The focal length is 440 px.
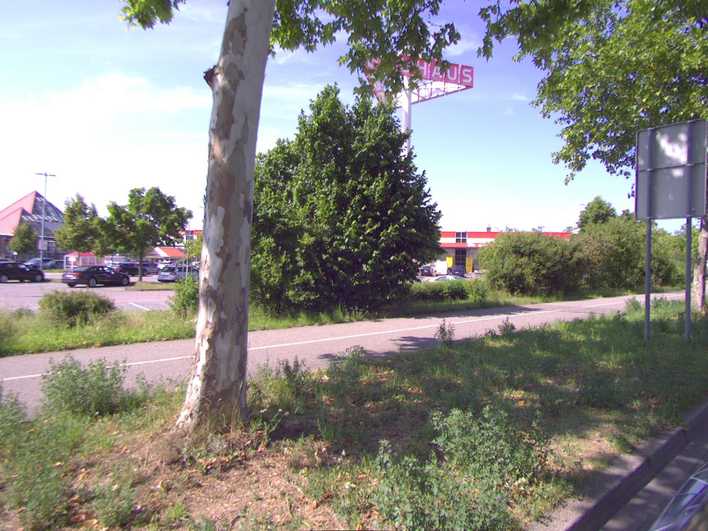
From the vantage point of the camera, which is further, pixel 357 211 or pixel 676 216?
pixel 357 211

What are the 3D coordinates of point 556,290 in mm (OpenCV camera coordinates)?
(9993, 1203, 21806)

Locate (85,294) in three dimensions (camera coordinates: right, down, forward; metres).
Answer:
(-5.76, 0.60, 9.38)

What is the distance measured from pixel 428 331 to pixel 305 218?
4794 mm

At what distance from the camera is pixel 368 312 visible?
12.9 meters

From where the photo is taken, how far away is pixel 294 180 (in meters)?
13.7

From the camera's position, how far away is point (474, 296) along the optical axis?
19.1m

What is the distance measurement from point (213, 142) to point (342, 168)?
10520 millimetres

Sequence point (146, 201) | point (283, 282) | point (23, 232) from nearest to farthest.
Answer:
point (283, 282)
point (146, 201)
point (23, 232)

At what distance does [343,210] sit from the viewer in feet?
42.6

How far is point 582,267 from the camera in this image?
25.4 metres

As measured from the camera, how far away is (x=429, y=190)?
48.0 ft

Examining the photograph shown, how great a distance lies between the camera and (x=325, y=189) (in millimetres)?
12749

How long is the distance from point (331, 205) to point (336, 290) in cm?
259

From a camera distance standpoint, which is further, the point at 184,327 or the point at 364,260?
the point at 364,260

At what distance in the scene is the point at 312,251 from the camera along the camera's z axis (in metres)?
12.5

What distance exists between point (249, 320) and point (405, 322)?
3920 millimetres

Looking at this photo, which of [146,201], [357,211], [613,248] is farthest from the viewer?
[146,201]

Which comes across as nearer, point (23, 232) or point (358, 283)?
point (358, 283)

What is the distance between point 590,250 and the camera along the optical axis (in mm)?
23462

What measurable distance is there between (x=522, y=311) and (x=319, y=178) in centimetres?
784

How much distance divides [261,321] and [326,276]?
10.5ft

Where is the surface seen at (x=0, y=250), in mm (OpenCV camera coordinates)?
(-51491, -2131, 63564)
